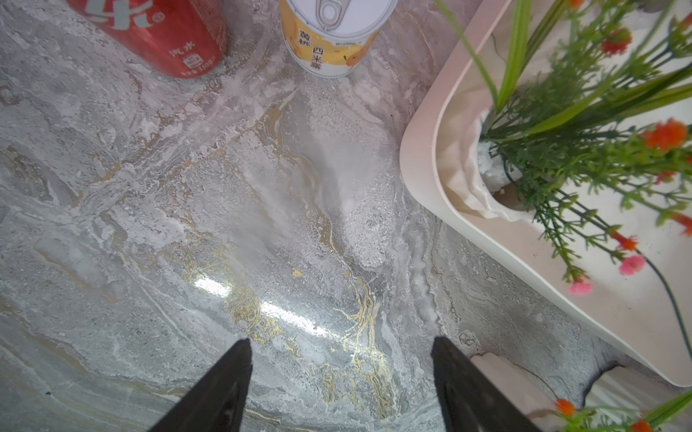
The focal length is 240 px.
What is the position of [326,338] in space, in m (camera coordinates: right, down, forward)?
(-0.016, 0.115, 0.235)

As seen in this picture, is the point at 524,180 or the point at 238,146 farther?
the point at 238,146

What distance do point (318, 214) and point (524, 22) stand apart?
0.556 feet

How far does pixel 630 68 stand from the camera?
0.094 meters

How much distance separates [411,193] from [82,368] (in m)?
0.306

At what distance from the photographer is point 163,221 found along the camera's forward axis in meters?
0.195

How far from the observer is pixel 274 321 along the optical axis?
223mm

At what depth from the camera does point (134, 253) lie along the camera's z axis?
0.638 ft

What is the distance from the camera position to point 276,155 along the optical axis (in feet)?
0.669

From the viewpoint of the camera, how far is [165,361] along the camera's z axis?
0.210 m

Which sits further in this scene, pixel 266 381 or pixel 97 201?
pixel 266 381

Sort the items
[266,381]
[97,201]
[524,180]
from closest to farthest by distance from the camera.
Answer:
1. [524,180]
2. [97,201]
3. [266,381]

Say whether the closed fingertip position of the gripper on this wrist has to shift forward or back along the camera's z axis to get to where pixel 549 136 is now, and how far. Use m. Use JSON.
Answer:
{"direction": "forward", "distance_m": 0.024}

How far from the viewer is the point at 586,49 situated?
101 mm

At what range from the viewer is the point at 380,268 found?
0.235m

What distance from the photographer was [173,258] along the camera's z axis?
0.200m

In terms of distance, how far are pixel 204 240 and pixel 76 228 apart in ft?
0.298

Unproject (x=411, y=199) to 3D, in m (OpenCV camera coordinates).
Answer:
(0.065, -0.011, 0.231)

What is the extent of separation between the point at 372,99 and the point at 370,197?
3.15 inches

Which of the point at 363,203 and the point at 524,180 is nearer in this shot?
the point at 524,180

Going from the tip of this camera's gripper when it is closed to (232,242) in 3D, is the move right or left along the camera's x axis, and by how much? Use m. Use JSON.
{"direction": "left", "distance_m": 0.094}

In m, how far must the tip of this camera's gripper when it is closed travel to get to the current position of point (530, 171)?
0.130

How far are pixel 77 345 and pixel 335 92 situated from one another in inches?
11.27

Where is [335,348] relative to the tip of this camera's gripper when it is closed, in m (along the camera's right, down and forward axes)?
(-0.008, 0.075, 0.142)

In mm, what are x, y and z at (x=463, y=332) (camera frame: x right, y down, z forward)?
(130, 122, 262)

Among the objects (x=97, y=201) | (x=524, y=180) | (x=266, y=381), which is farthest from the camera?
(x=266, y=381)
